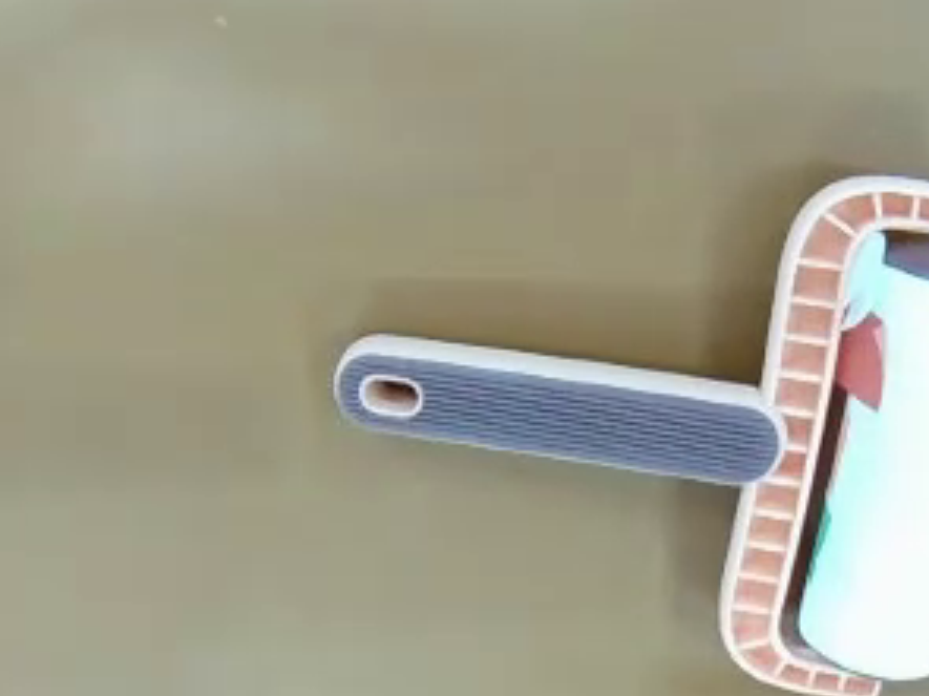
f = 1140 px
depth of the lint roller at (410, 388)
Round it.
0.30 metres
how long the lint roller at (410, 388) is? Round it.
0.12 metres
